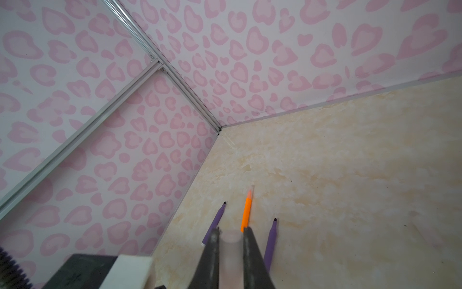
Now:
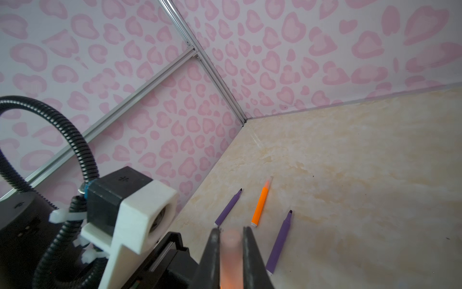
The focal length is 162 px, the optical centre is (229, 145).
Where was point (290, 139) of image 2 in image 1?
[266, 145]
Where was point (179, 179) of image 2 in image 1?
[157, 199]
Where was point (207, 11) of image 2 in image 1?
[169, 23]
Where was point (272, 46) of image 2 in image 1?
[239, 57]
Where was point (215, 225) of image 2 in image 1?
[203, 245]
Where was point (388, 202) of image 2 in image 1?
[356, 198]
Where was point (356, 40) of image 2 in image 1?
[313, 52]
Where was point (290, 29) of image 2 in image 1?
[254, 42]
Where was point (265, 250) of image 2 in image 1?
hidden
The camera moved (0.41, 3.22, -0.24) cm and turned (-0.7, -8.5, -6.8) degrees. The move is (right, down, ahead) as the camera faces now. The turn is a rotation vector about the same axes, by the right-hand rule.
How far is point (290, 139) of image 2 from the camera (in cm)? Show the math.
In image 1: (266, 145)
Lens distortion: small
Without the rotation = (266, 145) rotated by (0.7, 8.5, 6.8) degrees = (292, 149)
Disparity in y = 149 - 139 = 10 px
Pixels from centre = 149 - 145 = 4 px
Depth = (focal length · move down - pixels from centre · move ahead) / disparity = (162 · 3.22 - 4 · (-0.24)) / 10 = (521.64 - (-0.96)) / 10 = 522.6 / 10 = 52.3 cm
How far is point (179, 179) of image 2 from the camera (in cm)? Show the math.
In image 1: (157, 199)
Lens distortion: small
Without the rotation = (157, 199) rotated by (0.7, 8.5, 6.8) degrees = (179, 187)
Disparity in y = 187 - 179 = 8 px, too small to triangulate
Depth ≈ 71.8 cm
